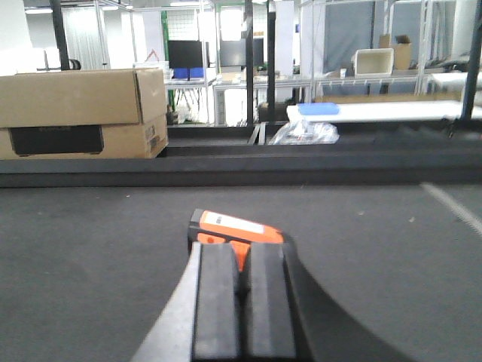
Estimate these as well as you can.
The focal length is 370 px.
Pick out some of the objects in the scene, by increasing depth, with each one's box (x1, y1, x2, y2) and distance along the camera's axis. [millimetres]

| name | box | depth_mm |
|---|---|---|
| cardboard box | [0, 69, 167, 159] | 976 |
| clear plastic bag | [269, 120, 340, 145] | 1666 |

